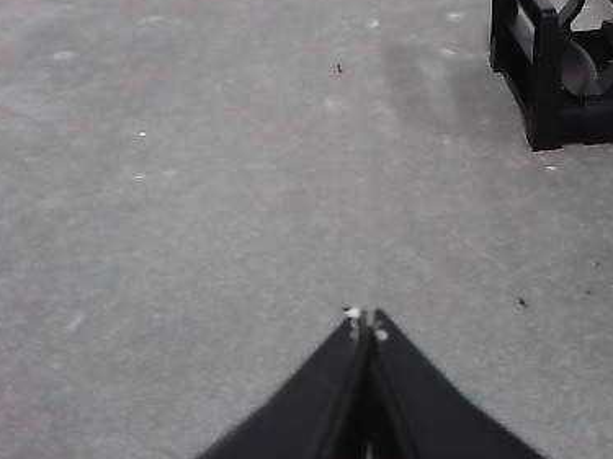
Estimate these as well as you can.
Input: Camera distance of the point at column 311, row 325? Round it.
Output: approximately 31 cm
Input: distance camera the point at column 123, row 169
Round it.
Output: approximately 42 cm
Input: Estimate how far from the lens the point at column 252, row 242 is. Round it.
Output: approximately 36 cm
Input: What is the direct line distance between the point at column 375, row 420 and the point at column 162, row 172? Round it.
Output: approximately 33 cm
